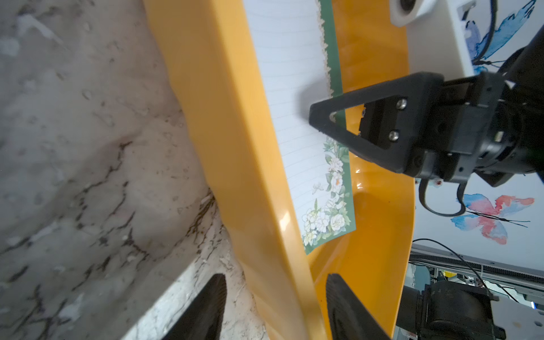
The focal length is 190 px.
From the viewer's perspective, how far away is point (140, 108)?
0.285 ft

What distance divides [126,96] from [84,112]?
0.016 m

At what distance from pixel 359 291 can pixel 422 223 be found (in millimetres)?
536

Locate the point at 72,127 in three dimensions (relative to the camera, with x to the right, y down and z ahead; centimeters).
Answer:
(-7.6, -1.6, 7.1)

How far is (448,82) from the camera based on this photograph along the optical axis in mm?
122

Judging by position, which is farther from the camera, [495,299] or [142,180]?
[495,299]

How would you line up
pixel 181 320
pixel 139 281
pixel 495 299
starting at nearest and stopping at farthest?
pixel 181 320
pixel 139 281
pixel 495 299

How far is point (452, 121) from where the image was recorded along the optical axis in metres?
0.110

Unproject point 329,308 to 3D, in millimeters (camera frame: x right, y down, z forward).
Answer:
(23, 52, 79)

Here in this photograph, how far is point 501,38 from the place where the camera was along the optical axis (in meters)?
0.309

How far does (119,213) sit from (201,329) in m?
0.056

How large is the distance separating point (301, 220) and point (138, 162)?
0.121 meters

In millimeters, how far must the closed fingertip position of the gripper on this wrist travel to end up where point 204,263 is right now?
43

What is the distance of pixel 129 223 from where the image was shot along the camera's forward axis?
0.275 ft

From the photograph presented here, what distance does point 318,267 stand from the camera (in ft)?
0.642

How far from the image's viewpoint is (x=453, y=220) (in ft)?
1.707

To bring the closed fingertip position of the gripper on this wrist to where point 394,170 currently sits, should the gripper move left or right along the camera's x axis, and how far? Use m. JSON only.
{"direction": "right", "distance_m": 0.083}

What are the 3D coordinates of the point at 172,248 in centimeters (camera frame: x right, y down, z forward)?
(-5.2, 3.6, 9.7)

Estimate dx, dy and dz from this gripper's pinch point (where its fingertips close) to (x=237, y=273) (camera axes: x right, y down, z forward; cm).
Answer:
(-2.5, 1.3, 3.3)

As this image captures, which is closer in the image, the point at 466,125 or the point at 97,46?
the point at 97,46

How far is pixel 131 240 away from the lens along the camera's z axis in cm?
8.5

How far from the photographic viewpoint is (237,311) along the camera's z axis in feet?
0.420

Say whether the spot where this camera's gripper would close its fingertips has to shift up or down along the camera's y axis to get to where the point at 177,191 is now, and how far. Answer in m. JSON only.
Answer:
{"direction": "up", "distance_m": 0.042}

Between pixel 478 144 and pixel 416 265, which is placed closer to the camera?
pixel 478 144

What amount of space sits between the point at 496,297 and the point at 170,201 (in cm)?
44.9

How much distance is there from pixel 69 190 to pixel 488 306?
460 mm

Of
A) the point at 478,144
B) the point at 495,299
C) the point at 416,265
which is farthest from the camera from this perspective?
the point at 416,265
